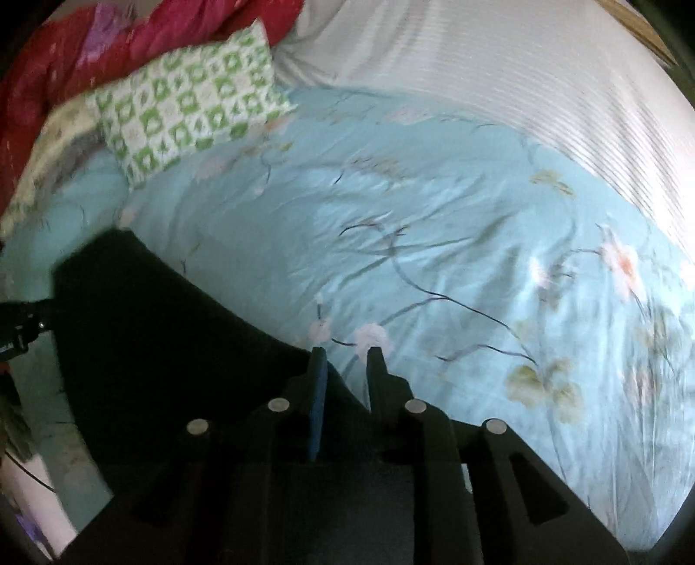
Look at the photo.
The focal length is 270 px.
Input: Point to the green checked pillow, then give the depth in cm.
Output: x=187, y=100, 29.8 cm
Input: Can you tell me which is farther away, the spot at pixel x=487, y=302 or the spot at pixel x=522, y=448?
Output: The spot at pixel x=487, y=302, by depth.
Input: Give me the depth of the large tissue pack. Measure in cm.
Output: I can't answer that: there isn't a large tissue pack in the photo.
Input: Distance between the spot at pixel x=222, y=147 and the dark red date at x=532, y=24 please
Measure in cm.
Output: I don't see the dark red date anywhere in the frame.
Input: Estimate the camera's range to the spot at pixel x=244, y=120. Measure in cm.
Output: Roughly 37.1 cm from the viewpoint.
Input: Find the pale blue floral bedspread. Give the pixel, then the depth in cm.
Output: x=456, y=244, 20.9 cm
